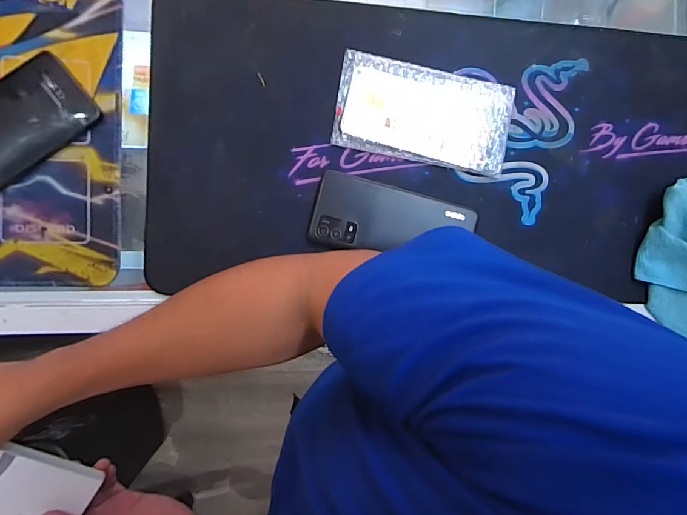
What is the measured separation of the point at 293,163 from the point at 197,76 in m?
0.117

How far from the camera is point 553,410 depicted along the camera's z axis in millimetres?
129

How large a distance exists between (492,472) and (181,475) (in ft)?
5.257

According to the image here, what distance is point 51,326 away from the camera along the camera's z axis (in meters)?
0.388

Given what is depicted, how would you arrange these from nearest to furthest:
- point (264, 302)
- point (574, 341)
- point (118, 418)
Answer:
point (574, 341)
point (264, 302)
point (118, 418)

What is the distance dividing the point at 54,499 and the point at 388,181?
41.3 centimetres

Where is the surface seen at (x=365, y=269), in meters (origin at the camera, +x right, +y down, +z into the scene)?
(0.017, 0.008, 0.274)

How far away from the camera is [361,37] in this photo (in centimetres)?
38.8

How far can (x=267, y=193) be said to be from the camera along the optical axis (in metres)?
0.396

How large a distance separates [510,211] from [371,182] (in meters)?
0.148

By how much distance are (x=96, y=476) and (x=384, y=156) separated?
0.405 metres

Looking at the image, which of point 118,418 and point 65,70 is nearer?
point 65,70

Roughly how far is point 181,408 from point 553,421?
154.8 cm

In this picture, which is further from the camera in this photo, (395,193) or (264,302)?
(395,193)

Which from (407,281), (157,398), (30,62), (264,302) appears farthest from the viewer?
(157,398)

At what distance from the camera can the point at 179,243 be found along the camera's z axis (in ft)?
1.287

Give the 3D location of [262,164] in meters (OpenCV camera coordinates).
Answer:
(-0.077, -0.091, 0.395)

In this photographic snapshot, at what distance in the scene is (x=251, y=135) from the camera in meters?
0.392

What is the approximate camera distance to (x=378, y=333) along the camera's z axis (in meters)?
0.225

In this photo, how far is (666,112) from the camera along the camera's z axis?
40.0 centimetres

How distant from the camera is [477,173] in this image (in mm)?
391

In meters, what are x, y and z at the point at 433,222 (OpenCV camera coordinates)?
(0.091, -0.036, 0.387)

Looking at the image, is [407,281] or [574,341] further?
[407,281]
